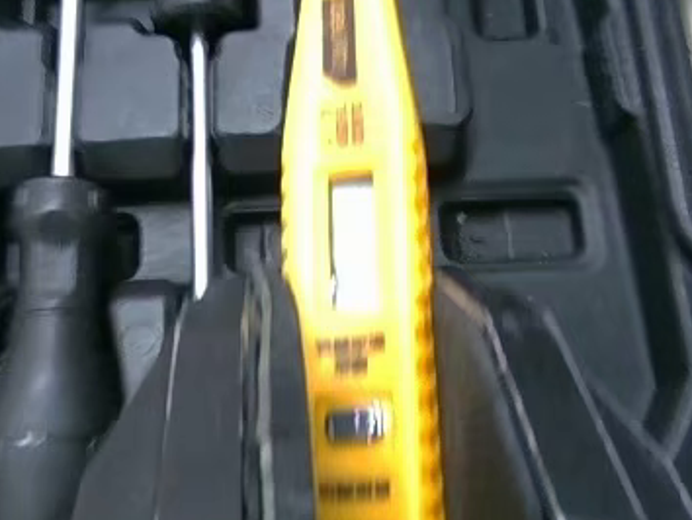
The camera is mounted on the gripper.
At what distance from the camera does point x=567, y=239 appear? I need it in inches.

From the viewpoint of this photo, point x=567, y=239 is 6.2 in away.

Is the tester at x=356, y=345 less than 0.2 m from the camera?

yes

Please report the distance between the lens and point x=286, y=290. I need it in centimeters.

Measured from the camera, point x=286, y=290 is 8.5 cm away.

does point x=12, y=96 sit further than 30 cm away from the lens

no

